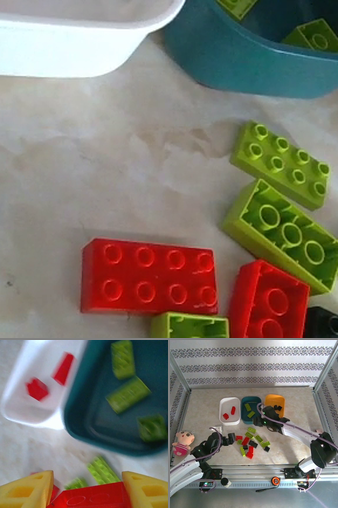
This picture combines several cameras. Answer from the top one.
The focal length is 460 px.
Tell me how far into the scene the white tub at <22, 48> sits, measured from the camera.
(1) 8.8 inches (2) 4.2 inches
(1)

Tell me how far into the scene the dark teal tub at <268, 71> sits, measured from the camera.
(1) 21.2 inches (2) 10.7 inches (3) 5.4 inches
(2)

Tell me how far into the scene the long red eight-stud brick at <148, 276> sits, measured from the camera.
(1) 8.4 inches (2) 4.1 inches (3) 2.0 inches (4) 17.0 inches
(1)

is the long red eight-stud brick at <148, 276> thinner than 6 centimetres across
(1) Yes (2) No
(1)

